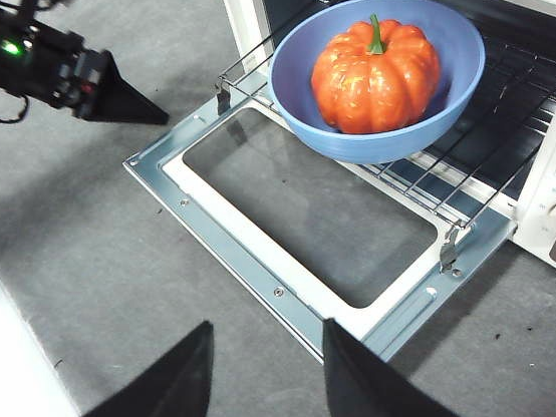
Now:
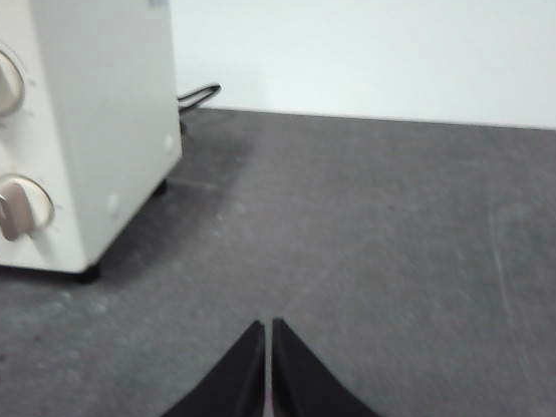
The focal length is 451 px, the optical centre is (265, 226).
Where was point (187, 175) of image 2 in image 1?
hidden
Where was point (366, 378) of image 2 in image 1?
[517, 409]
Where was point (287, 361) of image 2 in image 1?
on the gripper
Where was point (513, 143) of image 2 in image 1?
out of view
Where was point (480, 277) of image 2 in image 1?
out of view
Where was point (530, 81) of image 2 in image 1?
out of view
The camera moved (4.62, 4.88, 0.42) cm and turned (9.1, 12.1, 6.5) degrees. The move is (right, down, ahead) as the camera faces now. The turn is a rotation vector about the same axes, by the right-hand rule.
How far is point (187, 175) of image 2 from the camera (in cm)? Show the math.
Same point in image 1: hidden, so can't triangulate
Depth: about 46.9 cm
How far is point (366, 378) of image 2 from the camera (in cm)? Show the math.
Same point in image 1: (517, 409)
Lens distortion: small
With the camera's turn undone = (517, 409) rotated by (-9.1, -12.1, -6.5) degrees = (439, 451)
Shift in x = 439 - 366 = 73 px
Pixels from centre = 439 - 265 = 174 px
Depth = (focal length * move right - pixels from centre * move ahead) / shift = (451 * 4.62 - 174 * 0.42) / 73 = (2083.62 - 73.08) / 73 = 2010.54 / 73 = 27.5 cm
